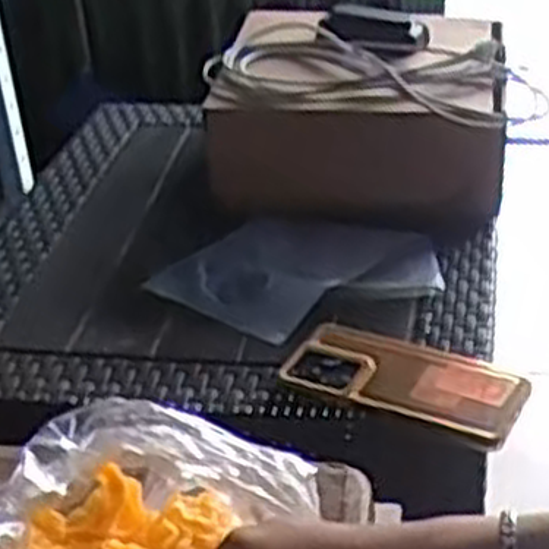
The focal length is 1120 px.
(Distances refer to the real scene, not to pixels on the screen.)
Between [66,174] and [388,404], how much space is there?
18.63 inches

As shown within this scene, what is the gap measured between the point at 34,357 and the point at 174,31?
126.6cm

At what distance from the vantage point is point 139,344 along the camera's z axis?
0.841 metres

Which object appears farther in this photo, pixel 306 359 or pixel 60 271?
pixel 60 271

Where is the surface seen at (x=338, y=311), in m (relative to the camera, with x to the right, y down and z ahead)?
(0.049, 0.028, 0.854)

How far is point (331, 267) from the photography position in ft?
2.986

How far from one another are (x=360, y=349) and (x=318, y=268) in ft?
0.364

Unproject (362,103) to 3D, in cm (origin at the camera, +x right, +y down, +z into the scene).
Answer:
(7.6, -14.6, 96.4)

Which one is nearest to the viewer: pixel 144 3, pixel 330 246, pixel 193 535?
pixel 193 535

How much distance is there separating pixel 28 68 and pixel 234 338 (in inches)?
50.64

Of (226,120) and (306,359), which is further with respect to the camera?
(226,120)

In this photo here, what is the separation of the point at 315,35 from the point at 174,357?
370 mm

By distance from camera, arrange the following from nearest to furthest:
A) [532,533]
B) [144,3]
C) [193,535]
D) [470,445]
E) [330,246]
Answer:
1. [532,533]
2. [193,535]
3. [470,445]
4. [330,246]
5. [144,3]

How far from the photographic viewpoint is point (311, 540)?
461 millimetres

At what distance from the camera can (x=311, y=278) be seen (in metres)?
0.894

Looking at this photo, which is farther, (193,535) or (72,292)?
(72,292)

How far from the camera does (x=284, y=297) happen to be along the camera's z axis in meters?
0.886

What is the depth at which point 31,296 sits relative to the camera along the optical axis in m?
0.930

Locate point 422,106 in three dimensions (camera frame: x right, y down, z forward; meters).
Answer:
(0.124, -0.141, 0.943)

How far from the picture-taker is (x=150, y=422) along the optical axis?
61.1cm

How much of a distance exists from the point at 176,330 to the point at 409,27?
0.406 m

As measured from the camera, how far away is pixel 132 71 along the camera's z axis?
6.686 ft

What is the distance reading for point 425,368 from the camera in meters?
0.793
